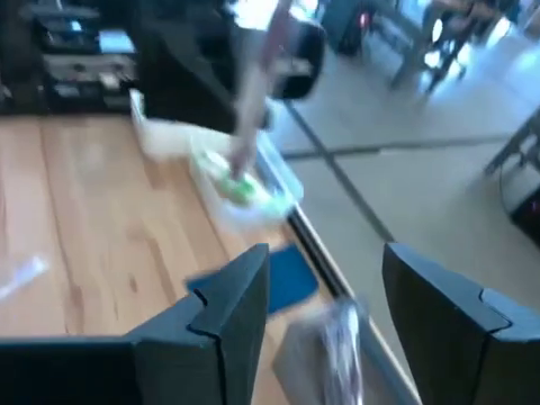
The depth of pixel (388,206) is 2.14 m.
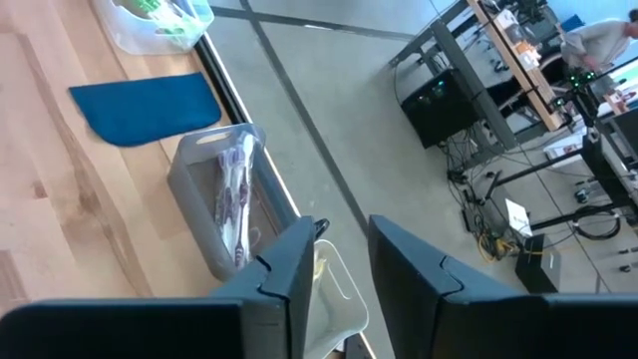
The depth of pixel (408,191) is 2.31 m.
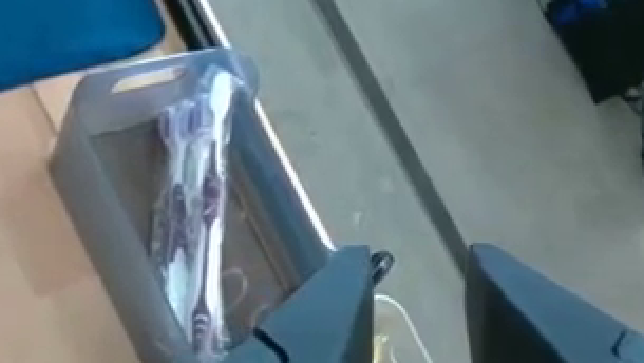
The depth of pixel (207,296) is 0.43 m.
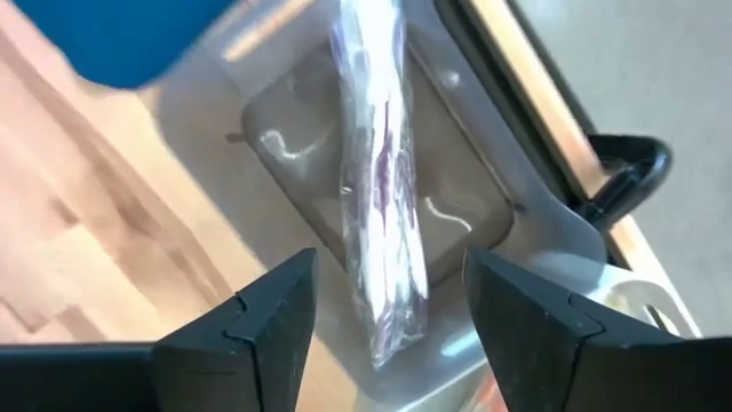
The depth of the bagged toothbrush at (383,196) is 0.20 m.
